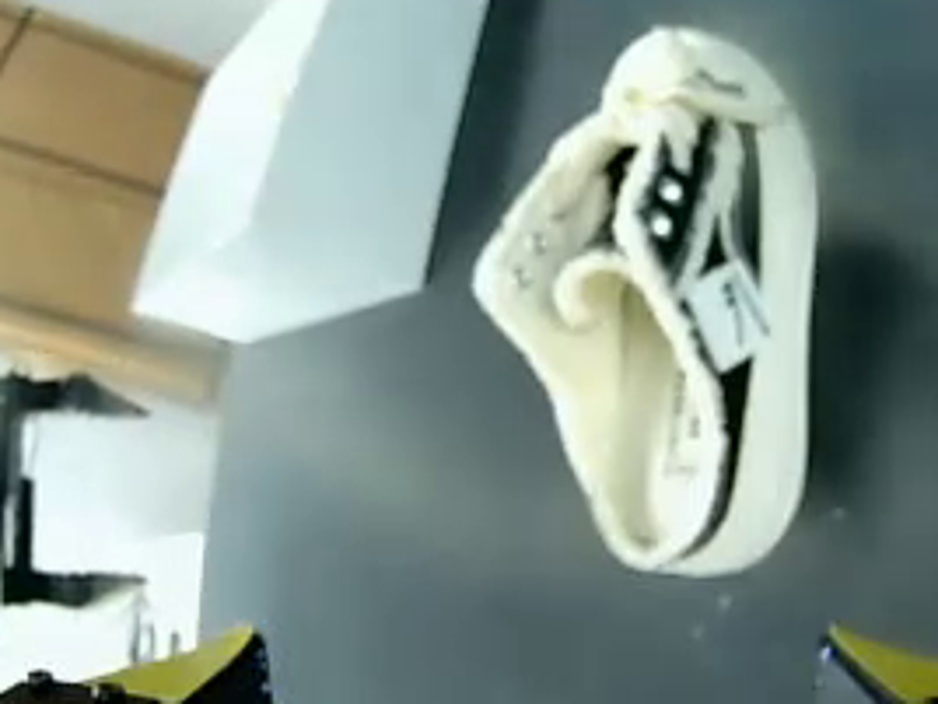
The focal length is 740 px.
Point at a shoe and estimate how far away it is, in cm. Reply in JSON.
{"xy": [666, 309], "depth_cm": 24.7}
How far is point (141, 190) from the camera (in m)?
1.431
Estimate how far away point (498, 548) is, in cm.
40.6
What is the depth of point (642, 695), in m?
0.311
